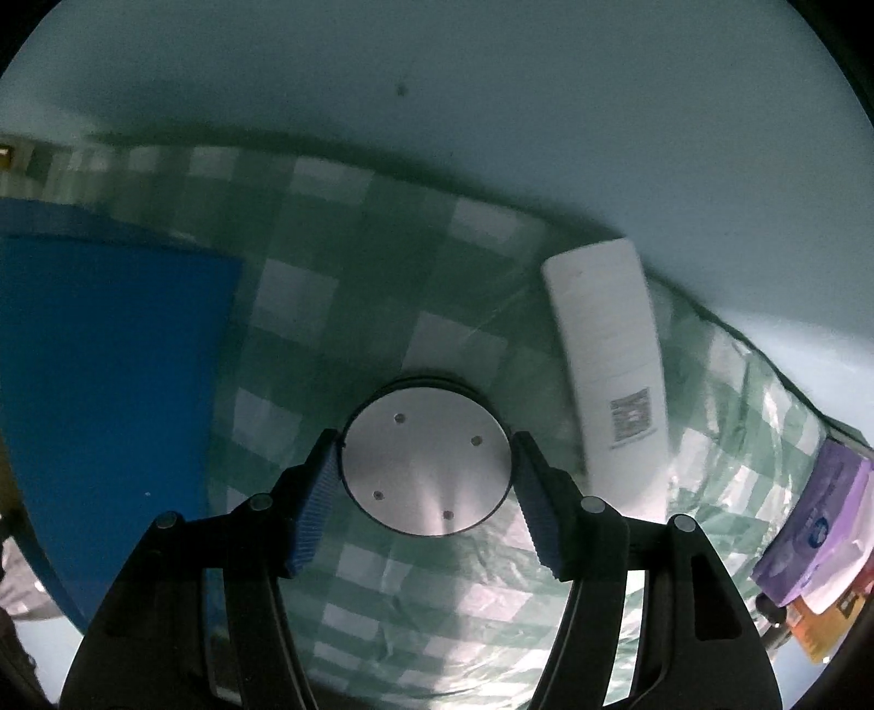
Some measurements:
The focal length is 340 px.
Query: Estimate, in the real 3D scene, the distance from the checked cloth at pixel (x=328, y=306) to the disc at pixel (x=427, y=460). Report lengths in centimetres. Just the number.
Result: 7.1
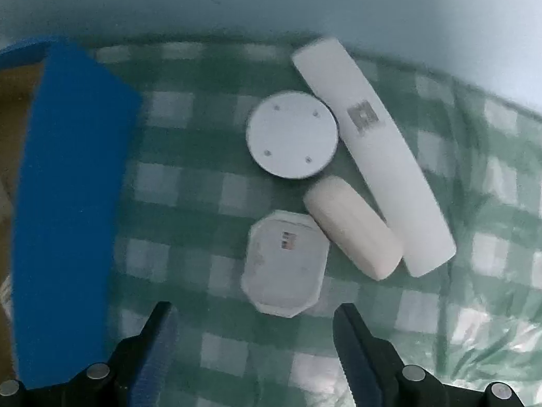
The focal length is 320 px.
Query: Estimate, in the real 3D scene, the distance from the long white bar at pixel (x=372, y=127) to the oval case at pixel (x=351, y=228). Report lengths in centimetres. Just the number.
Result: 7.3
